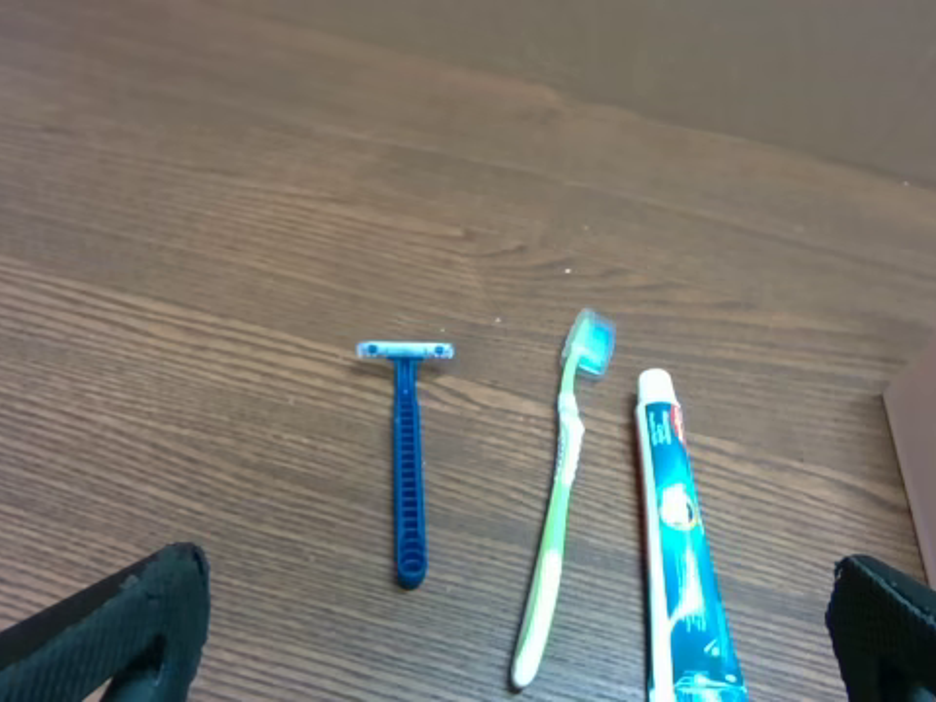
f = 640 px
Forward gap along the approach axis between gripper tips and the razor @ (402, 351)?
19.1 cm
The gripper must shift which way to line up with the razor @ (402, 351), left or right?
left
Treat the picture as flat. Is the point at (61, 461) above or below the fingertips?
above
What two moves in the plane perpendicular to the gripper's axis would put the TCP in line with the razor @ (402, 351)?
5.6 cm to the left, 5.6 cm down
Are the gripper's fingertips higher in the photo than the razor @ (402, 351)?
no
